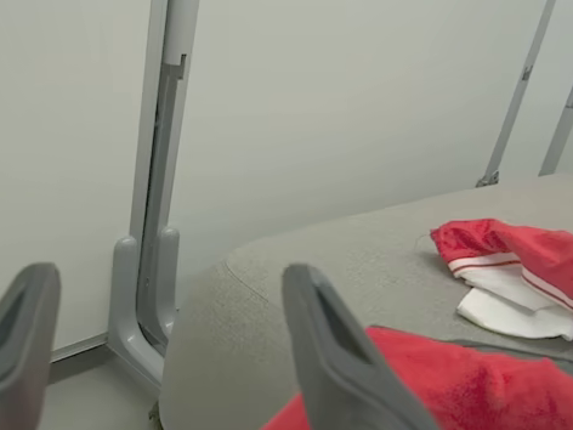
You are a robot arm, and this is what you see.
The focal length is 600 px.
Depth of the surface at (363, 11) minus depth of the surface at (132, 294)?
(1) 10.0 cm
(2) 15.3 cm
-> (2) 15.3 cm
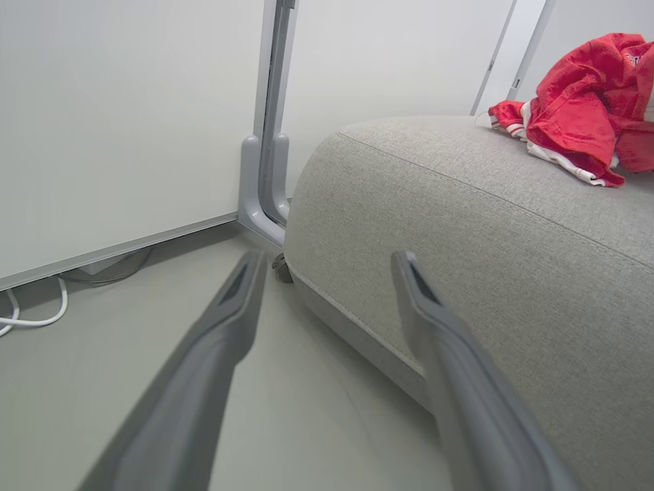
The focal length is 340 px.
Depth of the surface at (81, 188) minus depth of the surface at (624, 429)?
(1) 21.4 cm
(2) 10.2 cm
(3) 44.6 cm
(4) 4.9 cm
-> (1) 21.4 cm
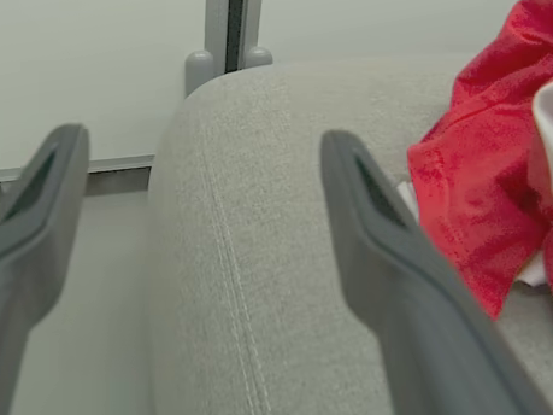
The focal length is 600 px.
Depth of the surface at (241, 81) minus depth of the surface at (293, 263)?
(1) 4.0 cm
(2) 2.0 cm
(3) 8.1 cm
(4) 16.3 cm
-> (4) 16.3 cm
